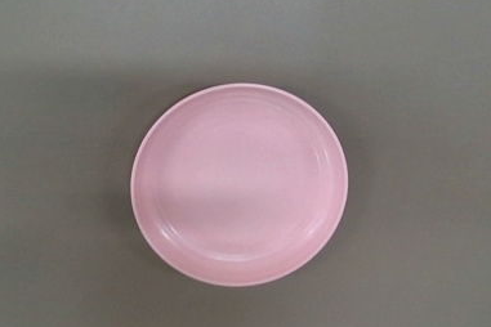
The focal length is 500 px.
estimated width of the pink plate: 19.8 centimetres
